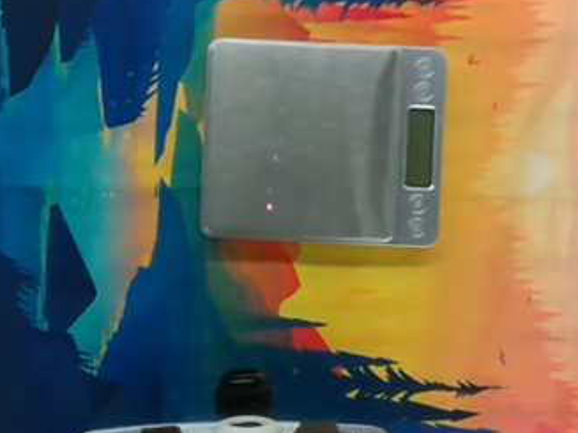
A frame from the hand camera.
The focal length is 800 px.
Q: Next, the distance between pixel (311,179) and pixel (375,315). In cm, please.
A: Roughly 7.5 cm
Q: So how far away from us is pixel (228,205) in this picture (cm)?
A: Roughly 38.7 cm
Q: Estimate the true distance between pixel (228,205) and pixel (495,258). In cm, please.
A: Roughly 13.6 cm
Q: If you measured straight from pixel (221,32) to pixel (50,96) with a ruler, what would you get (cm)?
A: Roughly 9.0 cm
